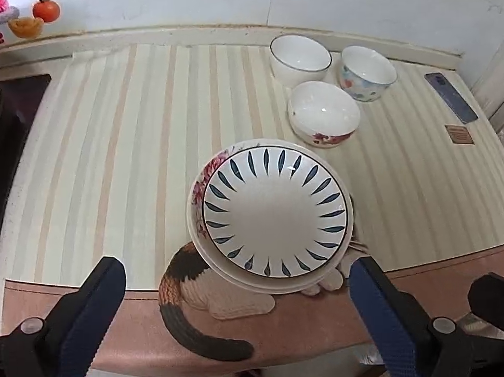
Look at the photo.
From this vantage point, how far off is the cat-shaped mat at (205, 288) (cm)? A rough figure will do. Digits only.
37
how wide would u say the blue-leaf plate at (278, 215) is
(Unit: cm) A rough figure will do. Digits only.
21
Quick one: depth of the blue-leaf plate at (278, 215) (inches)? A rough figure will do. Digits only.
16
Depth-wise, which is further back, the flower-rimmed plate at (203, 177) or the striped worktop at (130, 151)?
striped worktop
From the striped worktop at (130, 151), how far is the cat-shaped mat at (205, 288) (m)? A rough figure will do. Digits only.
0.23
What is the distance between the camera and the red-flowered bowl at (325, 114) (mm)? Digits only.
517
